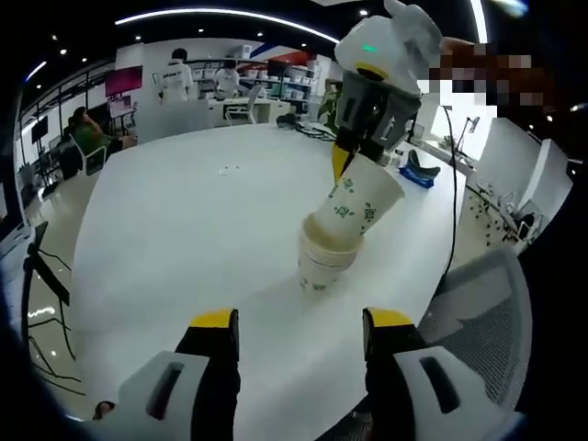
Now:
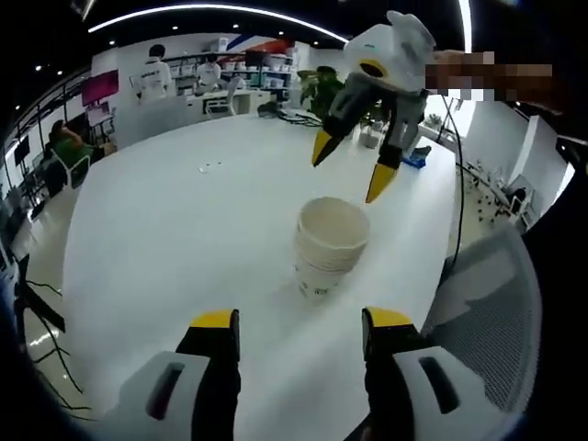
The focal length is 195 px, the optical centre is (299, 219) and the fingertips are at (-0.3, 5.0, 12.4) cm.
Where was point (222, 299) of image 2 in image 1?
[227, 294]
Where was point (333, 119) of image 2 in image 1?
[342, 131]
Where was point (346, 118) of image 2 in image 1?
[354, 129]
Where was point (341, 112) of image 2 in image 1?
[348, 123]
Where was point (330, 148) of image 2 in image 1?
[346, 164]
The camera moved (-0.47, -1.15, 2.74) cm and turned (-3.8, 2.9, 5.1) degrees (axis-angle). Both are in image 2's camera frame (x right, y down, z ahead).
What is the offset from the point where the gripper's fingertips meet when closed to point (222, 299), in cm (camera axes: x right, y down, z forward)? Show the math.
In image 1: (227, 294)
Lens distortion: too large to triangulate
Depth ~ 22.8 cm
Right of the camera ~ -10.1 cm
Down from the camera ~ 10.7 cm
From the fingertips = (right, down, depth) - fingertips = (-10.1, 10.7, 22.8) - (-0.3, 5.0, 12.4) = (-9.8, 5.7, 10.4) cm
Between the fingers? no
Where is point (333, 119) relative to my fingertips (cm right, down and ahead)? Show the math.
In image 1: (342, 131)
Lens distortion: small
Without the rotation = (342, 131) rotated by (3.8, -2.9, -5.1) degrees = (324, 113)
Shift in x = 324 - 333 = -9 px, too small to triangulate
Depth ~ 21.2 cm
Right of the camera ~ 4.1 cm
Down from the camera ~ -12.1 cm
From the fingertips = (right, down, depth) - fingertips = (4.1, -12.1, 21.2) - (-0.3, 5.0, 12.4) = (4.4, -17.1, 8.8) cm
Between the fingers? no
